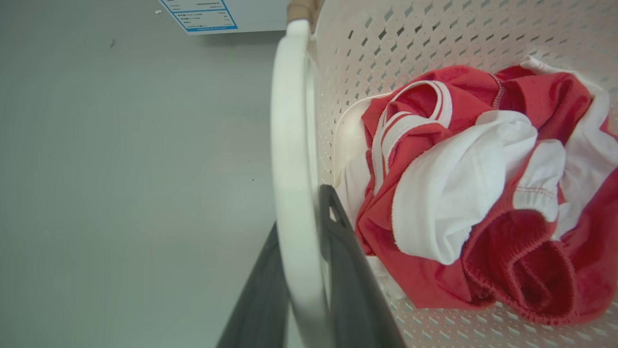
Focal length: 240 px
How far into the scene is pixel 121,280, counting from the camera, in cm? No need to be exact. 23cm
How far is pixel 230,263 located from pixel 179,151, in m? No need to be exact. 0.13m
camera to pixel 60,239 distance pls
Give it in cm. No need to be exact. 24cm
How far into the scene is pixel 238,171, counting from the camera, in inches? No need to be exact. 10in
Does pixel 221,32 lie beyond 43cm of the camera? no
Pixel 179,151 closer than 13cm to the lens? no
